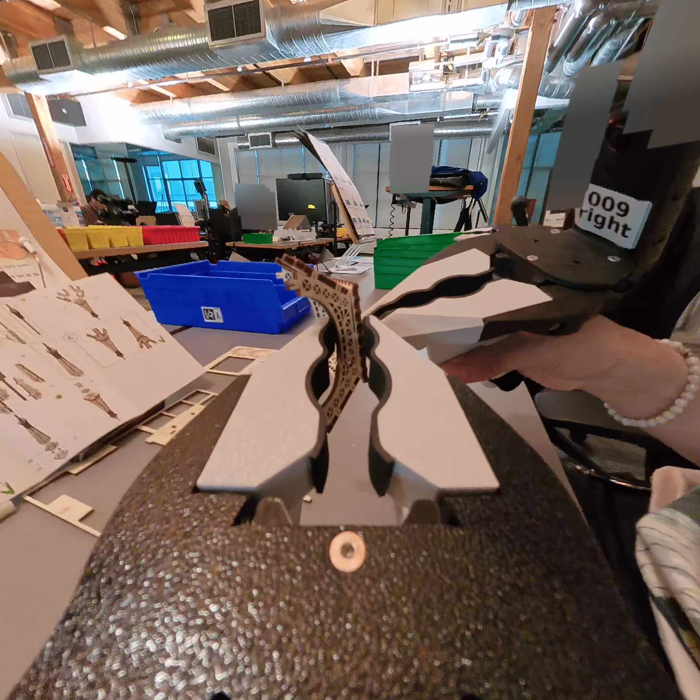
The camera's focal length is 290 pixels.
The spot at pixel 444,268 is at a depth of 0.179 m.
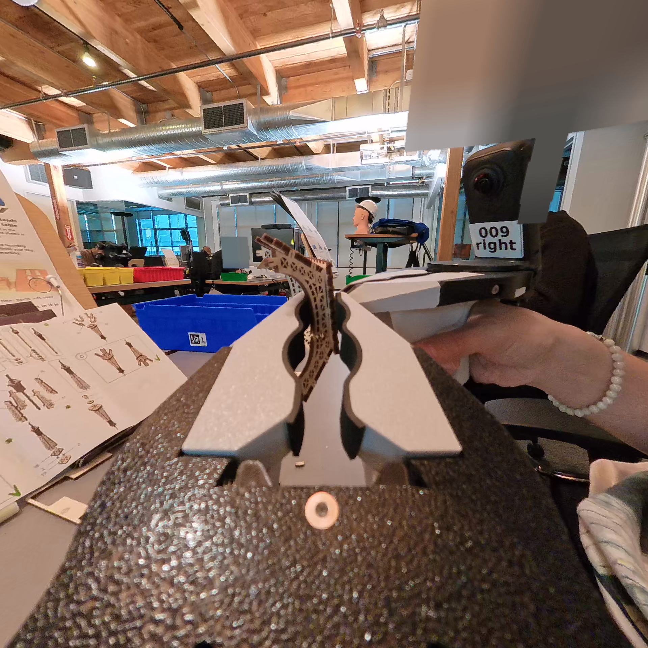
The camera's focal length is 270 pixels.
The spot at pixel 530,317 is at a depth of 0.188 m.
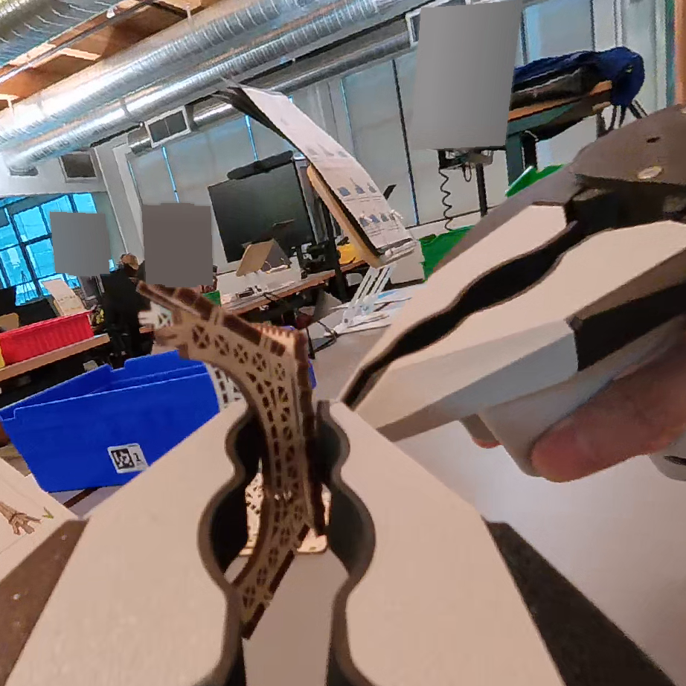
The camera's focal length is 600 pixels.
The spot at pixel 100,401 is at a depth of 0.571 m.
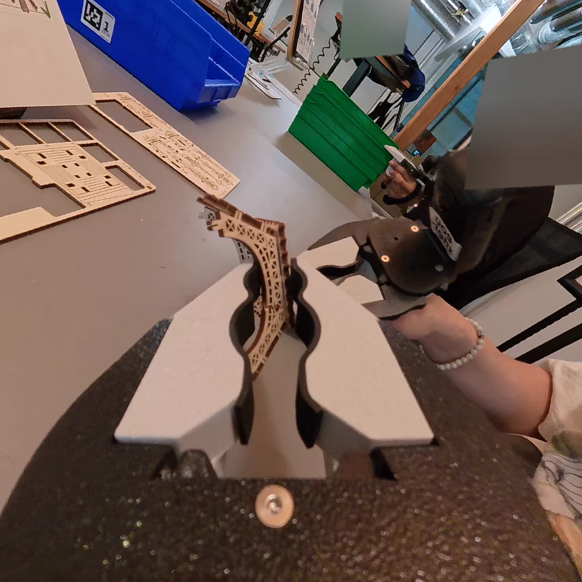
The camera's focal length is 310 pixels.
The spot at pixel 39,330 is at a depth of 0.142 m.
